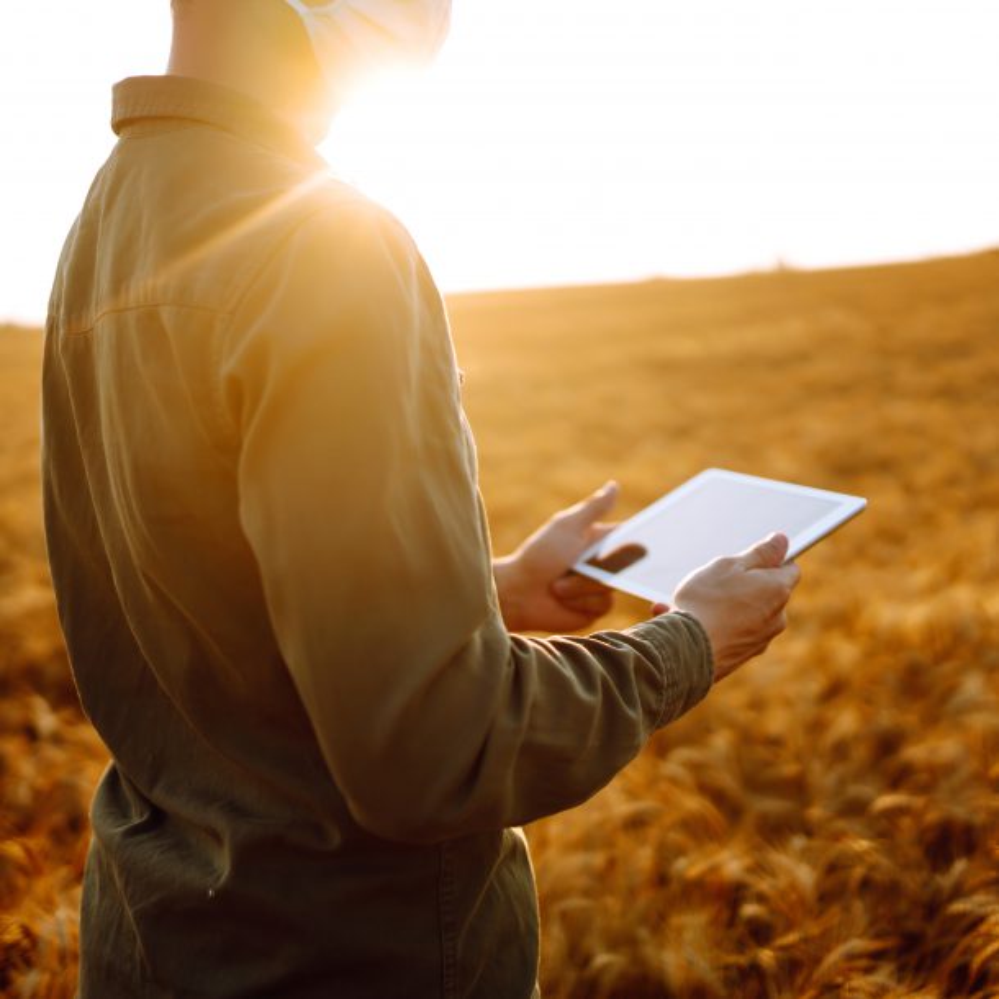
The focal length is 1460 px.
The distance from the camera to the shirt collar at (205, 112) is 0.89 m.
